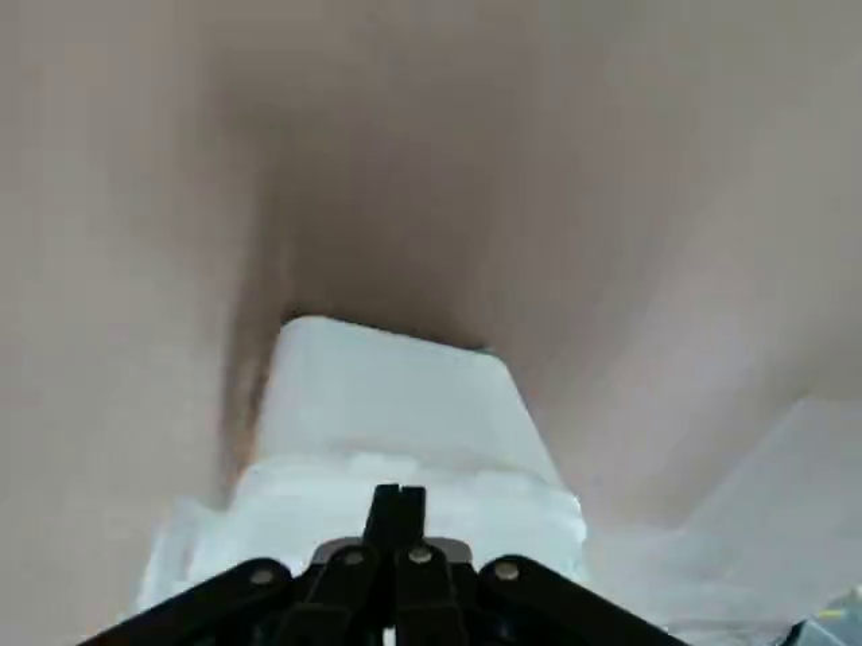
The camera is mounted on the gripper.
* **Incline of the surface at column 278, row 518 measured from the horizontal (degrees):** 28°
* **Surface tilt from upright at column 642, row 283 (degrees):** 90°
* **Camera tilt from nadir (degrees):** 37°
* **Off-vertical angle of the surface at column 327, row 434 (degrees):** 8°
